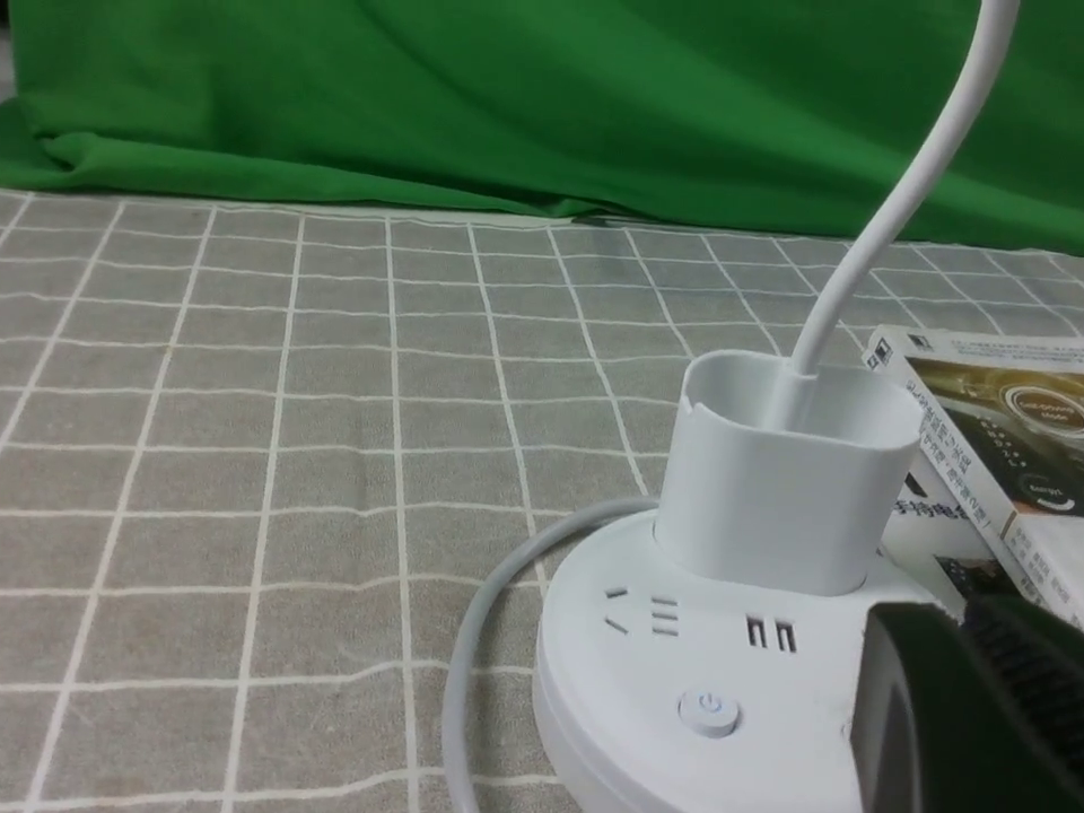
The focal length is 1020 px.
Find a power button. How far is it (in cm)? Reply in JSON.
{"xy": [709, 709], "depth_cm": 27.0}
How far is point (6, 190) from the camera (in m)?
0.58
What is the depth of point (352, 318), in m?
0.50
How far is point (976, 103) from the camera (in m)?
0.26
